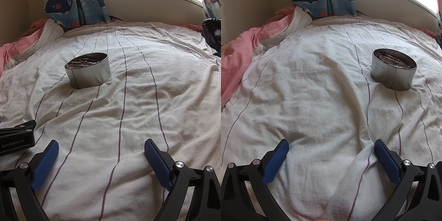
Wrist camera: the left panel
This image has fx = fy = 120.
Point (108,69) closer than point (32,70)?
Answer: Yes.
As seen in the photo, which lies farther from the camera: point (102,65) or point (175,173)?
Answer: point (102,65)
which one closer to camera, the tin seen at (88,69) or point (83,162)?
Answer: point (83,162)
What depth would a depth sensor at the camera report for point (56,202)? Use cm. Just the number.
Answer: 7.0
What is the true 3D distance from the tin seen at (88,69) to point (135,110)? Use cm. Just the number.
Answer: 11.4
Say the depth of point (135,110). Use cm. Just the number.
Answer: 17.2
